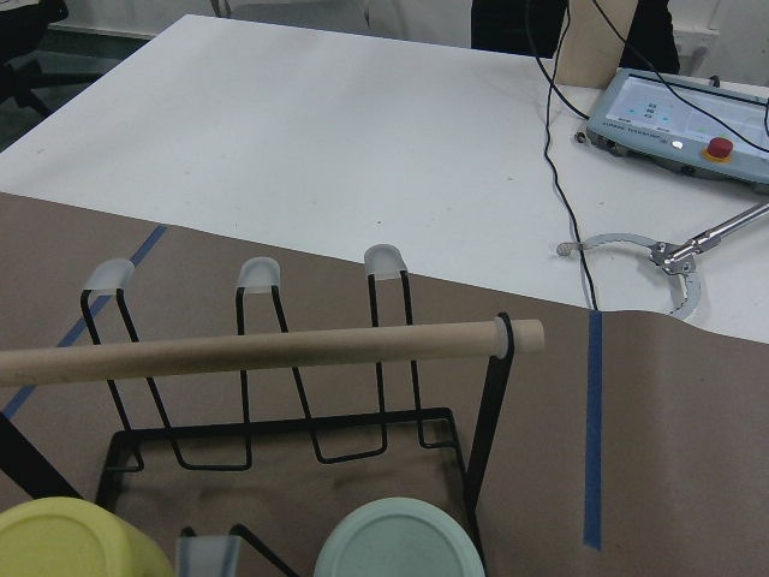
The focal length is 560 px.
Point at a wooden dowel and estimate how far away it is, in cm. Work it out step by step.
Pixel: (264, 348)
Opposite edges: (251, 335), (253, 368)
Size in pixels = √((253 - 251)² + (368 - 335)²) = 33 px
True size ≈ 1.3 cm
Distance from the camera = focal length · true size / size in pixels = 560 · 1.3 / 33 = 22.1 cm
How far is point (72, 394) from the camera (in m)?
0.406
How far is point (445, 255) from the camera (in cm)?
66.3
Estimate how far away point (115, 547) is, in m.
0.187
